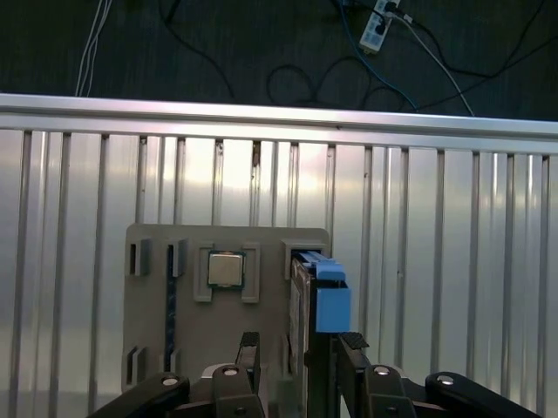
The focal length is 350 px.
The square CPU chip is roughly 34 millimetres across.
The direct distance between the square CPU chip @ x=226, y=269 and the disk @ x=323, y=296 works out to 157 millimetres.
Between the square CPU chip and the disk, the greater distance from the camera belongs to the square CPU chip.
